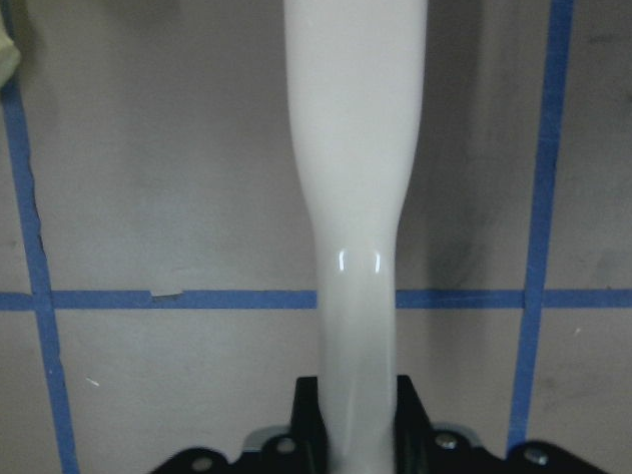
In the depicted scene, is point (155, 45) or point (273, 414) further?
point (273, 414)

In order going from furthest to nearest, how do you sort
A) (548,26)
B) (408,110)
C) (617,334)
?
(617,334) → (548,26) → (408,110)

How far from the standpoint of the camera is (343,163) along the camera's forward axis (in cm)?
12.6

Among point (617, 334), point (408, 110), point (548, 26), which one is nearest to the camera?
point (408, 110)

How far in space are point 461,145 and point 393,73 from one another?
98 millimetres

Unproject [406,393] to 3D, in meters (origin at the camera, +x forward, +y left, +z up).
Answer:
(0.142, -0.028, -0.048)

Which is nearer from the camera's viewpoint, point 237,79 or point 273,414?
point 237,79

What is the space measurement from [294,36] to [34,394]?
232 mm

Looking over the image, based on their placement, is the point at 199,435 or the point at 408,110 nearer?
the point at 408,110

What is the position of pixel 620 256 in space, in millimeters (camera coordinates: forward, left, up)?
(222, -148, -9)

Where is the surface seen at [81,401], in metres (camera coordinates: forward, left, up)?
(0.246, 0.124, -0.087)

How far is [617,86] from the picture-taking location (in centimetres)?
20.2

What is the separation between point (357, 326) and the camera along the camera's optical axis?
129mm

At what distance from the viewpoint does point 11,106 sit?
208mm

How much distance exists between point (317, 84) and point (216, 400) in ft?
0.60

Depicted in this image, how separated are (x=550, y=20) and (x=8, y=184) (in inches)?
10.03

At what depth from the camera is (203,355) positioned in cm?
23.8

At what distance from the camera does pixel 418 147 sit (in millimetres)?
211

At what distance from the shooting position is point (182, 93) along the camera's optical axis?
8.11 inches

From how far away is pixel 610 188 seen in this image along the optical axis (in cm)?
21.4

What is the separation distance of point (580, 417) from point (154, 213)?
0.799ft

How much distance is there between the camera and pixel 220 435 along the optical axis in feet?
0.82

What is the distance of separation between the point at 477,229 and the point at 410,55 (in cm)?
11.7
